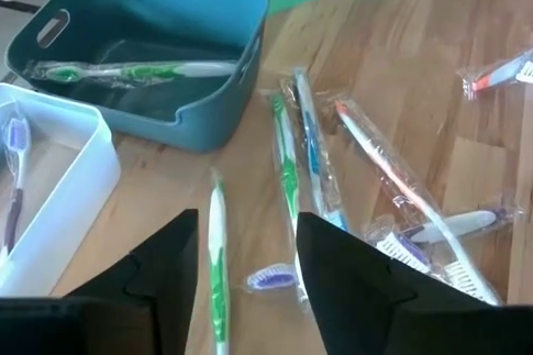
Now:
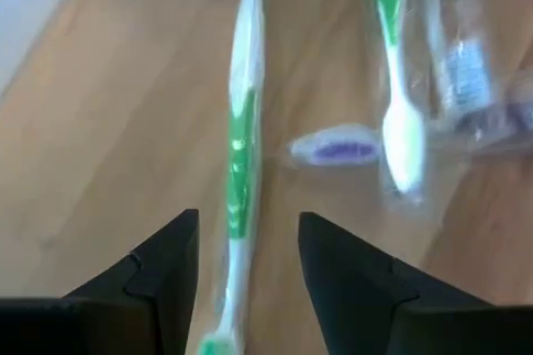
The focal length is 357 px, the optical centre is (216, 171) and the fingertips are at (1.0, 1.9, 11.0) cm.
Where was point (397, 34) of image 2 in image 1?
[296, 211]
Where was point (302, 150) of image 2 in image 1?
[253, 281]
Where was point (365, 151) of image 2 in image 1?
[286, 278]
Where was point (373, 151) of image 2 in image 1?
[291, 277]
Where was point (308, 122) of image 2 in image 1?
[256, 263]
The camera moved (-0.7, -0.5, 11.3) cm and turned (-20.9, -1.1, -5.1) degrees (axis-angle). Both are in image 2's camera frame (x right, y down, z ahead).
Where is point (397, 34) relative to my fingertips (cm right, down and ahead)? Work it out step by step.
In image 1: (296, 211)
Lens distortion: small
Corrected for the turn = (296, 211) rotated by (20.9, 1.1, 5.1) degrees = (307, 86)
Shift in x = 307 - 397 = -90 px
Pixels from centre = 307 - 216 = 91 px
Depth = (focal length * move right - pixels from centre * move ahead) / shift = (357 * (-0.7) - 91 * 11.3) / (-90) = (-249.9 - 1028.3) / (-90) = -1278.2 / (-90) = 14.2 cm
Right of the camera = (x - centre x) * depth / focal length = (397 - 216) * 14.2 / 357 = 7.2 cm
Down from the camera = (y - centre y) * depth / focal length = (34 - 171) * 14.2 / 357 = -5.4 cm
Offset = (right, down, depth) - fingertips = (7.2, -5.4, 14.2) - (1.0, 1.9, 11.0) = (6.2, -7.3, 3.2) cm
Between the fingers? no
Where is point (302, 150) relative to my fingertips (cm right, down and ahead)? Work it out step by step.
In image 1: (253, 281)
Lens distortion: small
Corrected for the turn = (253, 281) rotated by (20.9, 1.1, 5.1) degrees = (254, 151)
Shift in x = 254 - 302 = -48 px
Pixels from centre = 254 - 216 = 38 px
Depth = (focal length * move right - pixels from centre * move ahead) / shift = (357 * (-0.7) - 38 * 11.3) / (-48) = (-249.9 - 429.4) / (-48) = -679.3 / (-48) = 14.2 cm
Right of the camera = (x - centre x) * depth / focal length = (302 - 216) * 14.2 / 357 = 3.4 cm
Down from the camera = (y - centre y) * depth / focal length = (150 - 171) * 14.2 / 357 = -0.8 cm
Offset = (right, down, depth) - fingertips = (3.4, -0.8, 14.2) - (1.0, 1.9, 11.0) = (2.4, -2.7, 3.2) cm
Between the fingers? no
